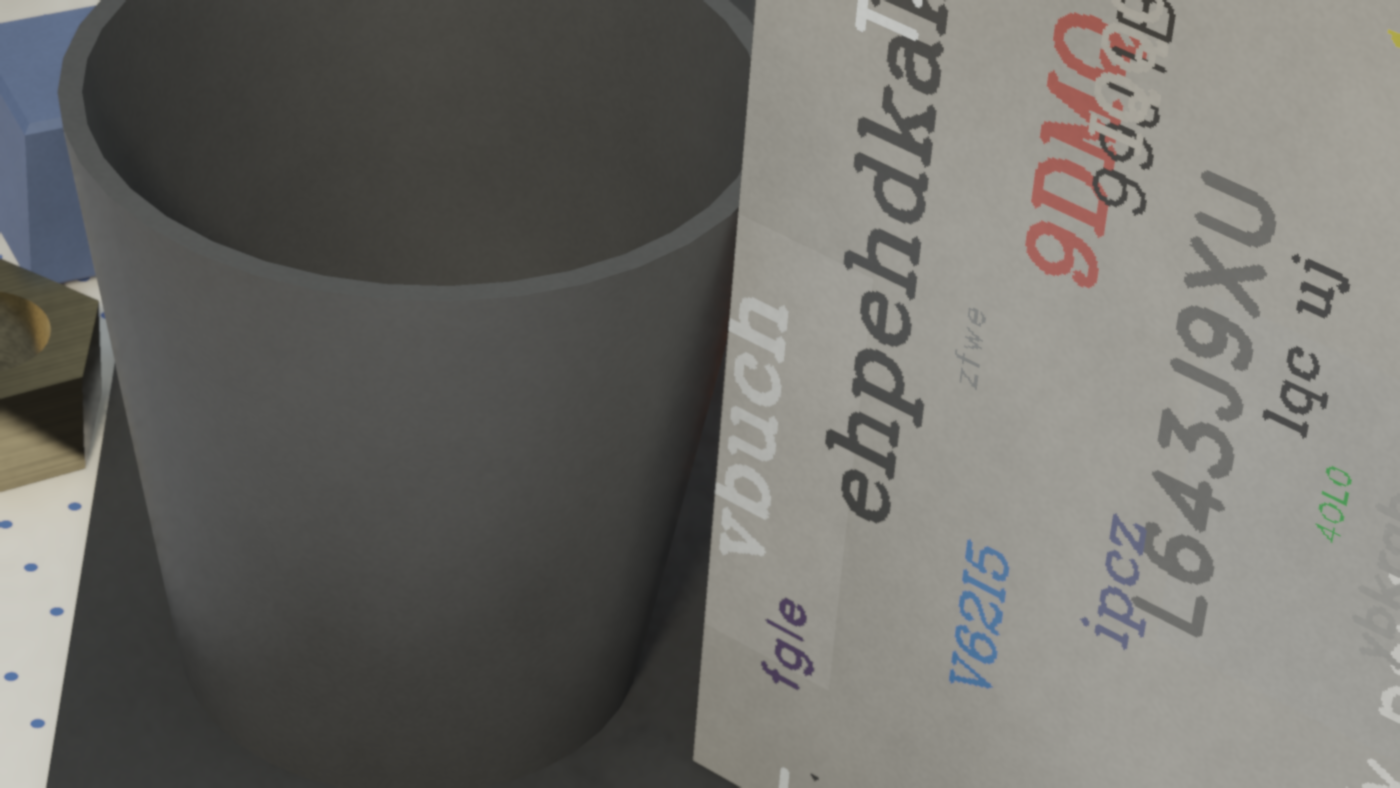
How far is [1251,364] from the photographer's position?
454 mm

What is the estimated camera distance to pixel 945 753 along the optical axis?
51.5 centimetres

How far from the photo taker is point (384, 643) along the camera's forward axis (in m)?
0.518

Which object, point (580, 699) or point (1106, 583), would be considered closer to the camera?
point (1106, 583)

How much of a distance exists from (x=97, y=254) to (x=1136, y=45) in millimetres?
137

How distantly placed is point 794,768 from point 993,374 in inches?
3.10

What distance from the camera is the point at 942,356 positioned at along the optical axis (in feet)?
1.585

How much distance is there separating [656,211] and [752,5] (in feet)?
0.526

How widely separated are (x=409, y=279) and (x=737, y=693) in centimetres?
7.9

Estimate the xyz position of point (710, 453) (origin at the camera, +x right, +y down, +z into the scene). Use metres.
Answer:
(0.002, 0.009, 0.602)

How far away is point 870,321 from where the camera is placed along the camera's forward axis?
0.488 metres

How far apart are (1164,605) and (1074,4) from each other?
0.076 metres

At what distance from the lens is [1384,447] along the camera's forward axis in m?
0.448

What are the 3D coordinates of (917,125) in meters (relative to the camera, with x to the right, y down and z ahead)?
(0.025, -0.031, 0.468)

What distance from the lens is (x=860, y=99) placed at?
0.472 metres

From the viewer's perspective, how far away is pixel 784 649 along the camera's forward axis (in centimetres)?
52.5

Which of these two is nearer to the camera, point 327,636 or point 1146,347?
point 1146,347

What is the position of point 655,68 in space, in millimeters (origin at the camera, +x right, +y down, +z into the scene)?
(-6, -43, 541)

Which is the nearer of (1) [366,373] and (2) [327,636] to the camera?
(1) [366,373]

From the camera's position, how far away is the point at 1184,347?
459 millimetres

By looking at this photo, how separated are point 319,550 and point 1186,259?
0.120 metres
